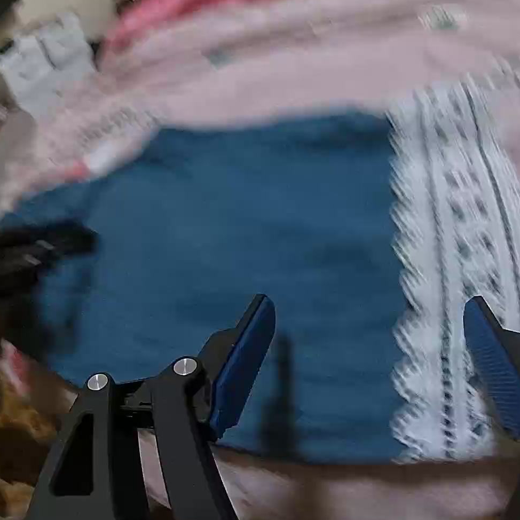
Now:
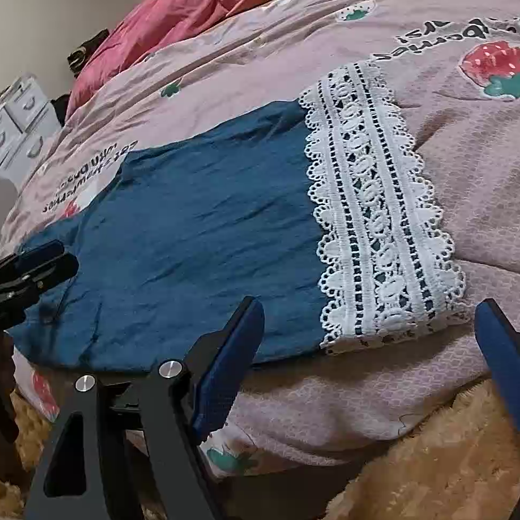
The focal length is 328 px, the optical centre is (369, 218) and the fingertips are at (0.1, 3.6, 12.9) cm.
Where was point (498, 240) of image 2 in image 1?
out of view
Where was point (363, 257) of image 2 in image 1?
[454, 352]
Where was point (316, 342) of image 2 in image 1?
[389, 457]
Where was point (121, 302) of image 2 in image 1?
[138, 305]
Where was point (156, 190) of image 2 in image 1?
[190, 184]
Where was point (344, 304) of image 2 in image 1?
[428, 415]
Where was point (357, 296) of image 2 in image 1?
[447, 408]
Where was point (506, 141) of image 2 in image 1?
out of view
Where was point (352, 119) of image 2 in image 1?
[460, 164]
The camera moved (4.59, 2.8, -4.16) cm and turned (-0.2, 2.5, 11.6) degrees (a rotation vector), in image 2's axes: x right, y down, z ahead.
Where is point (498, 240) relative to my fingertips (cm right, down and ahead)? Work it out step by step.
Match in image 1: out of view, so can't triangulate
Depth by eye: about 14.9 cm
Right of the camera: about 6.2 cm
Down from the camera: about 1.1 cm
Offset = (right, down, depth) - fingertips = (6.2, 1.1, 14.9) - (0.1, 3.6, 12.9) = (6.1, -2.5, 2.0) cm
Between the fingers? no
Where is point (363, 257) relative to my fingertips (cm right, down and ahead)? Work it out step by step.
Match in image 1: (454, 352)
Lens distortion: too large to triangulate
Depth by eye: about 15.8 cm
Right of the camera = (x - centre x) * depth / focal length = (363 - 369) * 15.8 / 328 = -0.3 cm
Down from the camera = (y - centre y) * depth / focal length = (257 - 218) * 15.8 / 328 = 1.9 cm
Offset = (right, down, depth) - fingertips = (-0.3, 1.9, 15.8) - (0.1, 3.6, 12.9) = (-0.4, -1.7, 2.9) cm
Between the fingers? no
